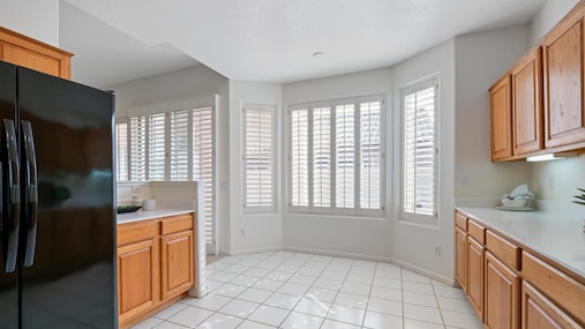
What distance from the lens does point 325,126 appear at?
4.13 m

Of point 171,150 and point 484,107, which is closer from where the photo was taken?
point 484,107

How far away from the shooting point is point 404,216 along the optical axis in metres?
3.62

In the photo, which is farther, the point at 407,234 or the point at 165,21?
the point at 407,234

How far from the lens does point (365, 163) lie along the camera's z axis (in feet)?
12.8

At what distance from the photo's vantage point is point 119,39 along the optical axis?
10.8 feet

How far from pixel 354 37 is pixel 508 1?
1272 millimetres

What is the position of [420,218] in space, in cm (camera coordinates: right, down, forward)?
(155, 68, 339)

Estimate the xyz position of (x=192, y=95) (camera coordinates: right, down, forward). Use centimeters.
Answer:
(-165, -111, 431)

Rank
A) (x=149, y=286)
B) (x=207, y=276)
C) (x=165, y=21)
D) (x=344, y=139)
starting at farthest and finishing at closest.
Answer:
(x=344, y=139), (x=207, y=276), (x=165, y=21), (x=149, y=286)

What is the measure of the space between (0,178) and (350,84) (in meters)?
3.81

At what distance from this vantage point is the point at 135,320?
206cm

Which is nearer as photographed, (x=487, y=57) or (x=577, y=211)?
(x=577, y=211)

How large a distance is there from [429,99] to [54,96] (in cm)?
349

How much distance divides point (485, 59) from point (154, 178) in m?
4.75

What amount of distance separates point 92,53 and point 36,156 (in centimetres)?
319

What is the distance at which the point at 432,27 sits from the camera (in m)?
2.84

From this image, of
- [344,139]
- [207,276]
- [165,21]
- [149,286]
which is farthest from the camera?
[344,139]

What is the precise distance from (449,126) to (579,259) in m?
2.15

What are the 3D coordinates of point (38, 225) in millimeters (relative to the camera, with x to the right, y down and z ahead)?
(-1291, 311, 1260)

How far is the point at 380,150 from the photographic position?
3.84m

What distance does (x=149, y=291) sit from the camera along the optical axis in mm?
2102

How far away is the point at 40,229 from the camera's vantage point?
1269 mm
